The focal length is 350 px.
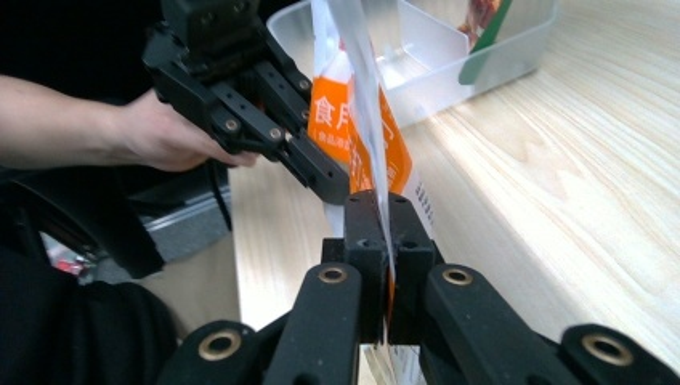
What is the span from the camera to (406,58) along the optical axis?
397 millimetres

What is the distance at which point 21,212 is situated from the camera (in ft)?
3.52

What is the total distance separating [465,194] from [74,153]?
0.33m

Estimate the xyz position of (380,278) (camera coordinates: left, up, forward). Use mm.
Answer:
(-9, -19, 75)

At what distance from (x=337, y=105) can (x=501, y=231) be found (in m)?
0.14

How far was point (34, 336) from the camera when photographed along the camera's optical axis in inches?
9.97

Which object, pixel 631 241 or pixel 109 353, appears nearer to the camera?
pixel 631 241

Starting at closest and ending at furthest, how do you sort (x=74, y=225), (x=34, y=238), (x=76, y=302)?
(x=76, y=302) → (x=34, y=238) → (x=74, y=225)

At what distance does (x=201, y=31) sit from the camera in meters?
0.18

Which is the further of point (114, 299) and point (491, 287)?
point (114, 299)

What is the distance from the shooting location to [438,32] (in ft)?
1.07

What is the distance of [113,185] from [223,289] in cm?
23.7

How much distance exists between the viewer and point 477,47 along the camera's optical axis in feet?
0.92

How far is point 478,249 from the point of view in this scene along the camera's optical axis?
0.23 m

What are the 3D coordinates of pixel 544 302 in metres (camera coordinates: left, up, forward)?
(-0.117, -0.063, 0.198)

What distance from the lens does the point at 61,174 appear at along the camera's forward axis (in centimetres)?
40.9

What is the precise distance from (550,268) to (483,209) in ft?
0.19
